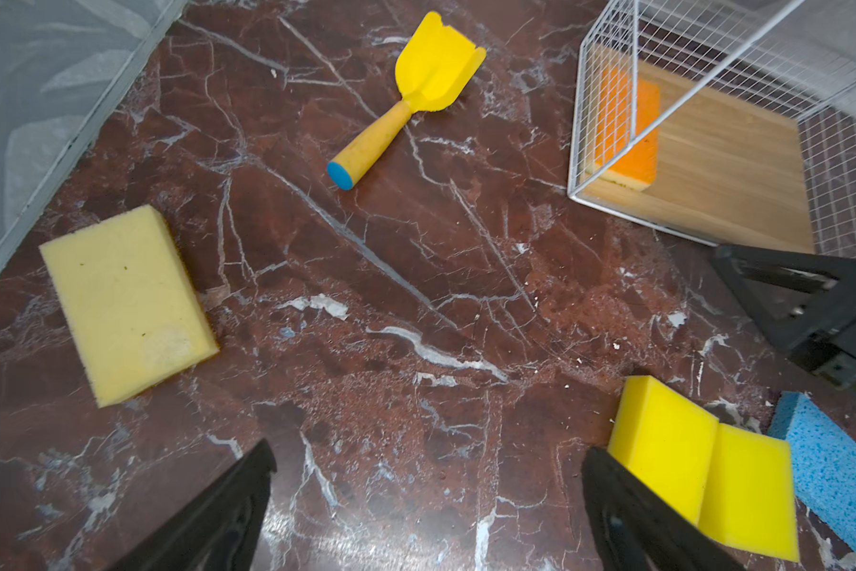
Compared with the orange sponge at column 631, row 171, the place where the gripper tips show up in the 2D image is lower.
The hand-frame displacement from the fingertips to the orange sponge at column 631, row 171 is 8.2 inches right, 1.5 inches up and 10.4 inches forward.
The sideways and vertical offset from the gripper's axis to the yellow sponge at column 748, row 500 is 10.5 inches right and 6.9 inches down.
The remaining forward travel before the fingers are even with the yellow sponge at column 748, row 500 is 3.7 inches.
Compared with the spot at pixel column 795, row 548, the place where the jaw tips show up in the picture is higher.
